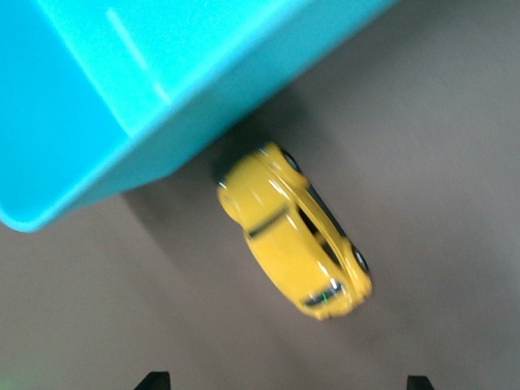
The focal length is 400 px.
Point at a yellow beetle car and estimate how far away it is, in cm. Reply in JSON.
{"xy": [298, 242], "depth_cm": 21.1}
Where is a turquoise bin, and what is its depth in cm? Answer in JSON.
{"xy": [108, 87], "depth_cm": 24.0}
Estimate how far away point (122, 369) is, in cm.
29.8
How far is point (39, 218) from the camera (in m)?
0.157
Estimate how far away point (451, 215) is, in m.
0.218
